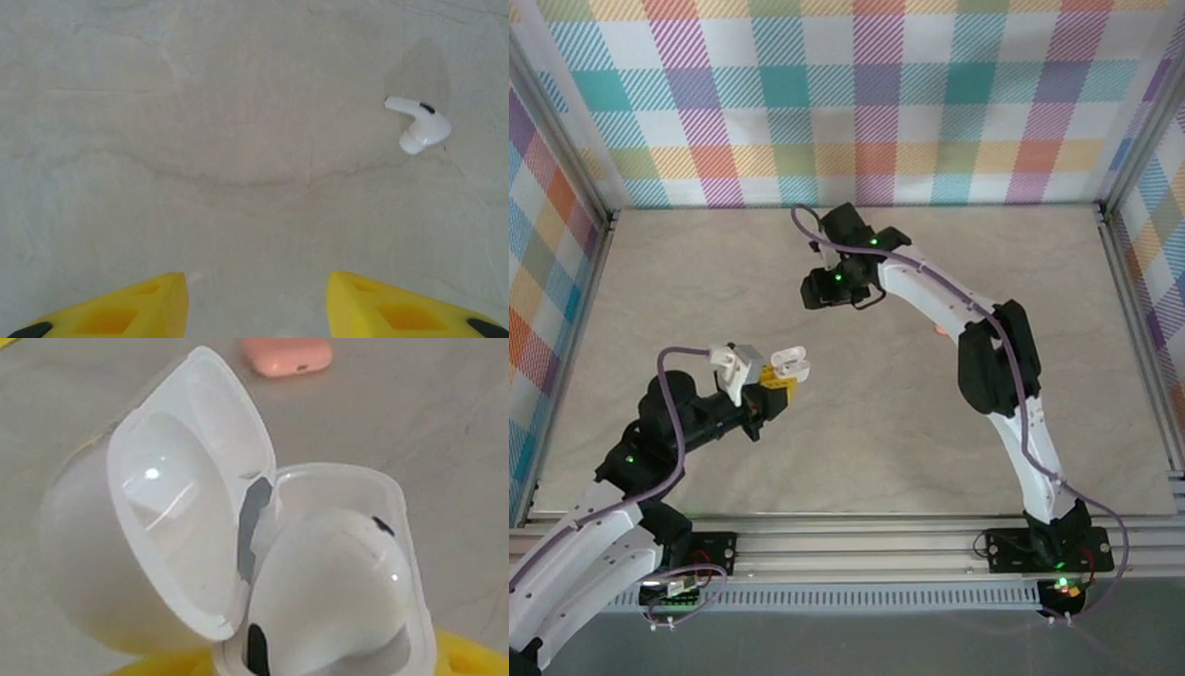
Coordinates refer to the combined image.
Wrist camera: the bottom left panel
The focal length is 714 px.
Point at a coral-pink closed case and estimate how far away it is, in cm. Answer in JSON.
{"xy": [286, 347], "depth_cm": 47.9}
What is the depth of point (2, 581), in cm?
32.4
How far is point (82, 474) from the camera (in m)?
0.059
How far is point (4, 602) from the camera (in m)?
0.317
